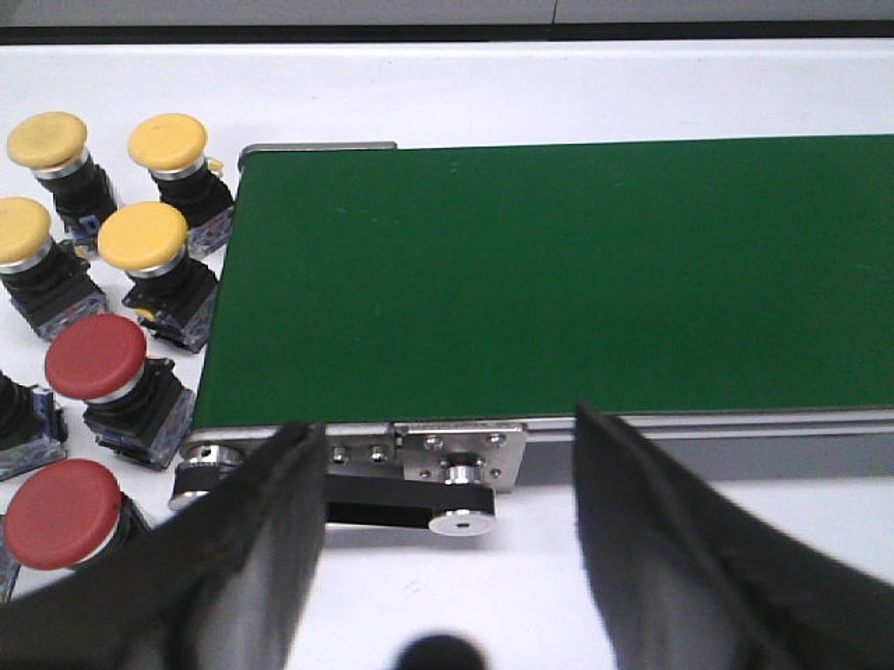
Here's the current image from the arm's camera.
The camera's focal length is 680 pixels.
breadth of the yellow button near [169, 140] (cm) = 3.7
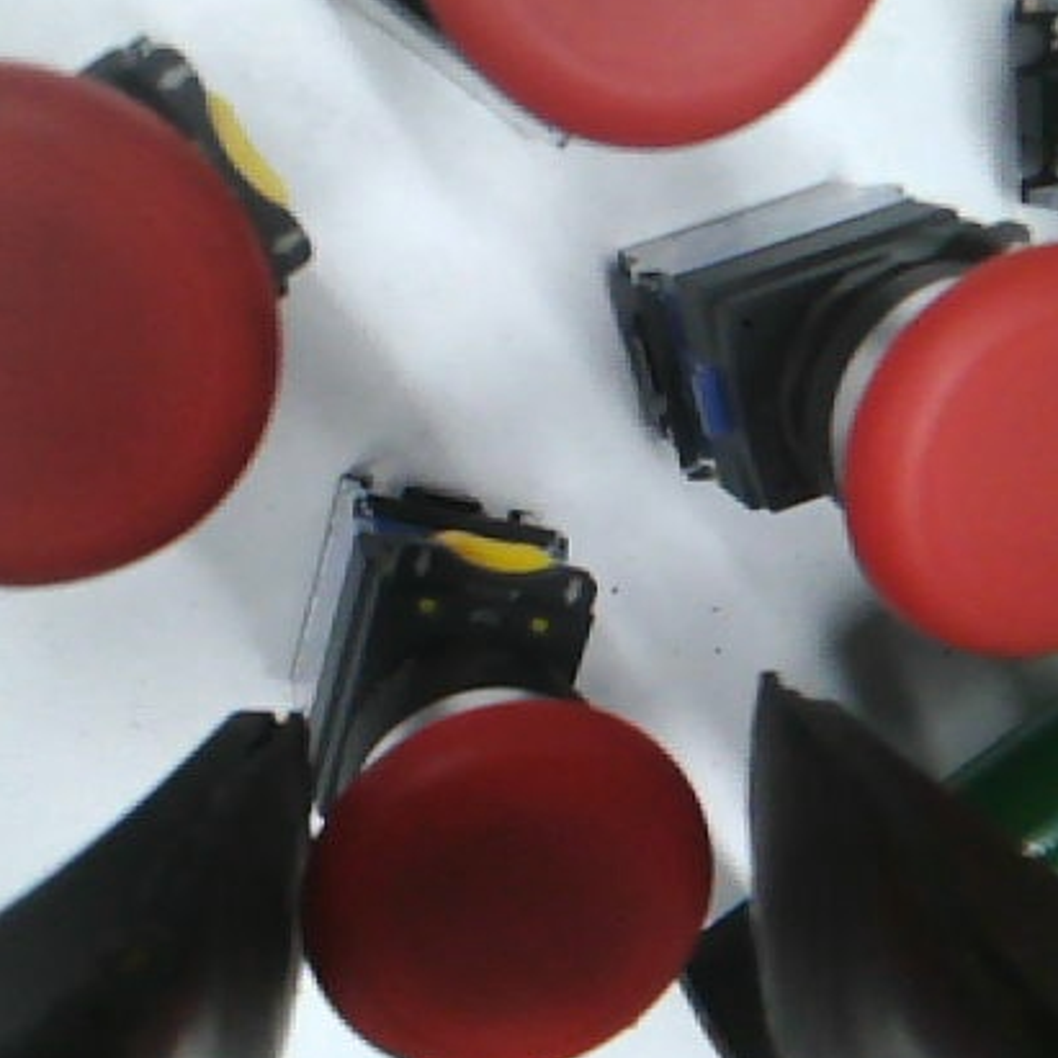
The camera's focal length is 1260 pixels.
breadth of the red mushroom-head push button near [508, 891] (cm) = 3.8
